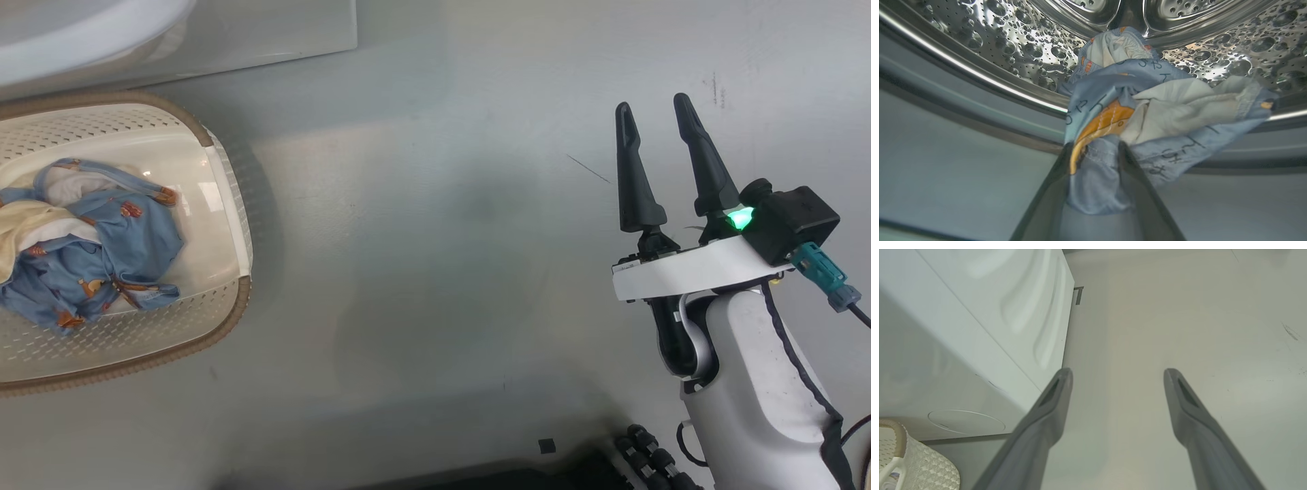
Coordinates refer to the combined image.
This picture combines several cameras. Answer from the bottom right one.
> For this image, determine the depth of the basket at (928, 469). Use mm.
Approximately 344 millimeters.
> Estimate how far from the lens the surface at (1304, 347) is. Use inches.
15.2 inches from the camera.
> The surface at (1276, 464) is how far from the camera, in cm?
Roughly 29.1 centimeters from the viewpoint.
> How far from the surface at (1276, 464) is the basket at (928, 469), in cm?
Looks like 49.2 centimeters.
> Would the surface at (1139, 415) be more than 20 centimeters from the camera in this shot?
yes
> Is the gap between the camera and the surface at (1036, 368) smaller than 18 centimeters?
no
